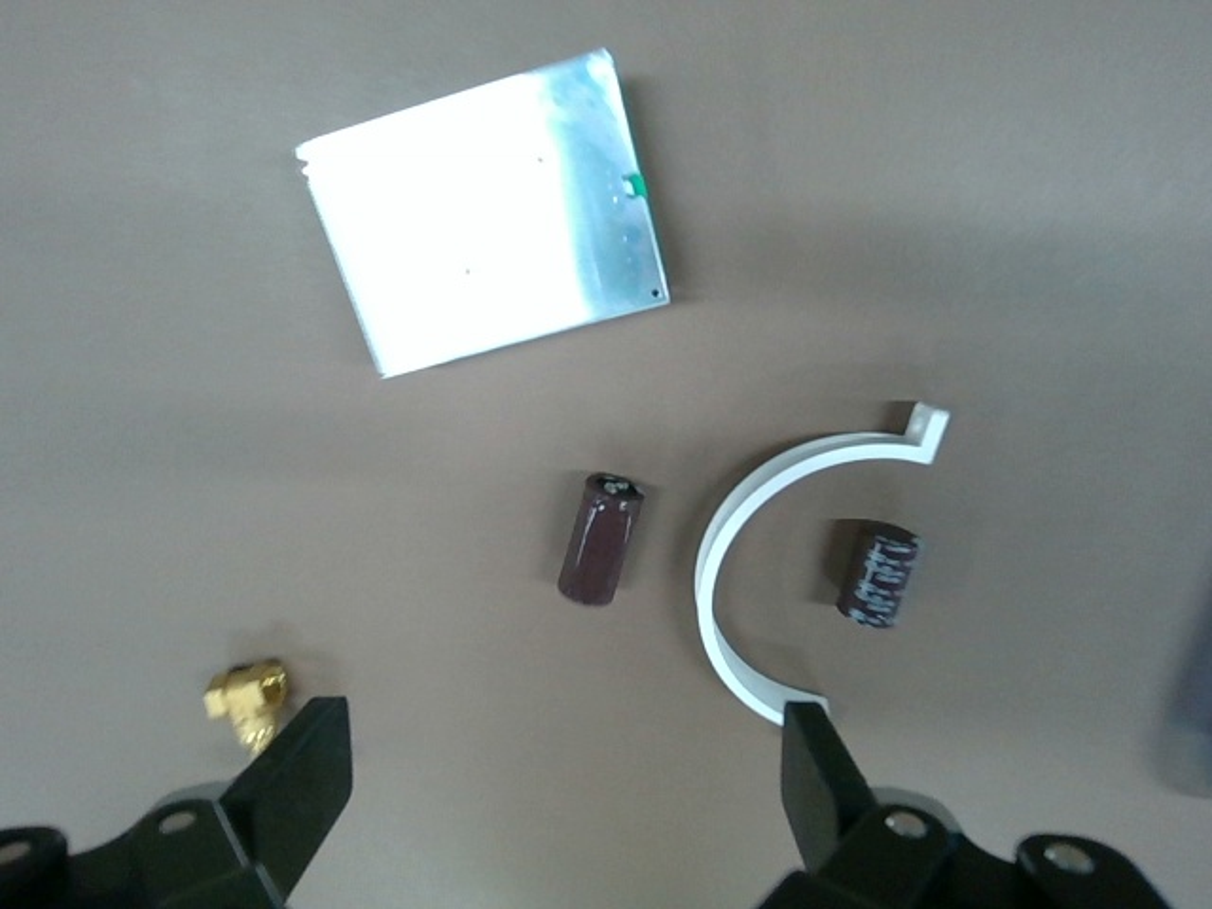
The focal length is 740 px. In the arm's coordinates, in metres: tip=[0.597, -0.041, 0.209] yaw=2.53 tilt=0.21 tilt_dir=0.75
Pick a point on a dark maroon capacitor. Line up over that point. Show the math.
Dark maroon capacitor: pixel (612, 500)
Where the gripper would land: (609, 461)
Offset right in the image ~ 0.002 m
Offset up in the image ~ -0.013 m
Image right, in the arm's axes = (cos(yaw), sin(yaw)) = (cos(2.53), sin(2.53)) = (-0.819, 0.574)
Image up, in the arm's axes = (-sin(yaw), cos(yaw)) = (-0.574, -0.819)
Move = offset right * image right + offset up * image up = 0.002 * (-0.819, 0.574) + (-0.013) * (-0.574, -0.819) = (0.006, 0.012) m
New position = tip + move = (0.597, -0.041) + (0.006, 0.012) = (0.603, -0.029) m
Distance to move = sqrt(0.006**2 + 0.012**2) = 0.013 m
Lined up already (within 0.02 m)? 0.013 < 0.02, so yes
